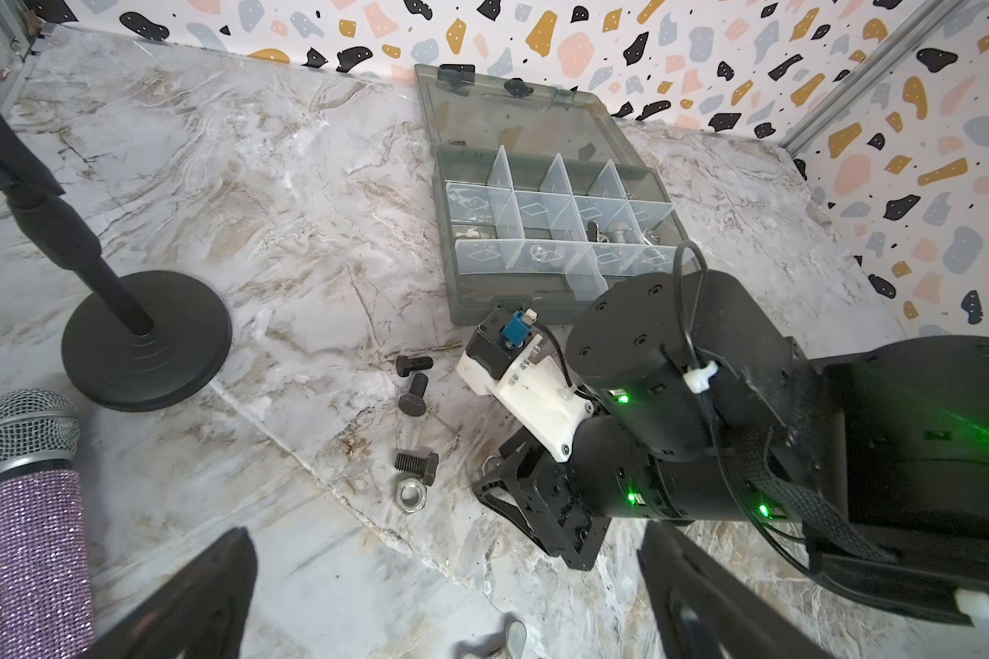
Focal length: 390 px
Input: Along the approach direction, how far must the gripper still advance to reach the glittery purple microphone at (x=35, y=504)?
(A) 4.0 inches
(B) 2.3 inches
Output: A
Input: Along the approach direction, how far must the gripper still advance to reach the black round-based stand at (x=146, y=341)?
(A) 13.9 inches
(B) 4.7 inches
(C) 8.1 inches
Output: C
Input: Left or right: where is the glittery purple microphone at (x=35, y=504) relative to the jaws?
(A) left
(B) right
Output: A
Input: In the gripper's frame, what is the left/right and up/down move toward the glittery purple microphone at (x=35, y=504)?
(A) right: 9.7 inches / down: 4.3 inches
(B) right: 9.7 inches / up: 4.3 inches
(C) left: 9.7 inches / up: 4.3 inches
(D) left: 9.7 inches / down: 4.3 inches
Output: D
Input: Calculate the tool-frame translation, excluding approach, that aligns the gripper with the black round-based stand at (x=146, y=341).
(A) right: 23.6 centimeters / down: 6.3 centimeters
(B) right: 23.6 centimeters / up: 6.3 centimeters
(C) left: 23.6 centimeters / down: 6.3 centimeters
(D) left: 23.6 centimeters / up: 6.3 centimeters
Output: C
